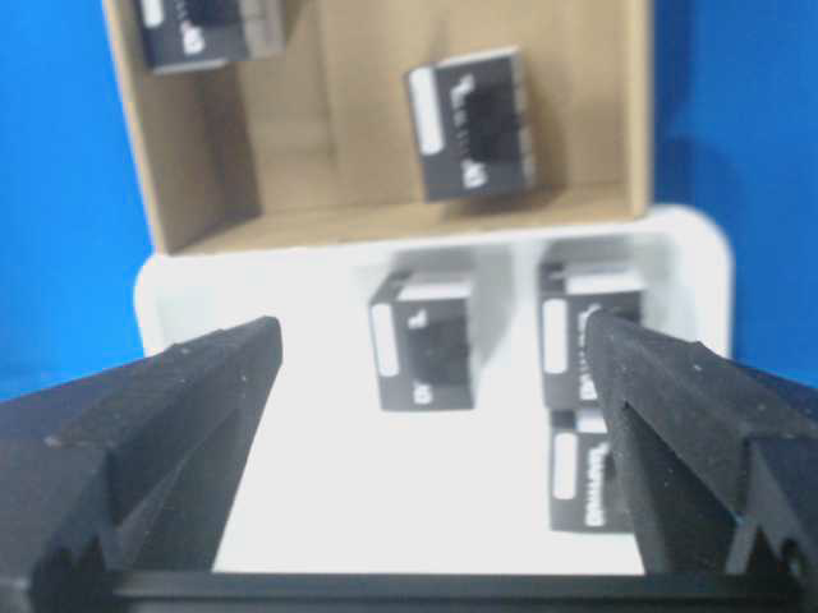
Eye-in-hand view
Input: Planning a pinch grasp: is the black box at (467, 98) narrower than the 30 mm finger gap?
1. Yes 2. No
Output: 2
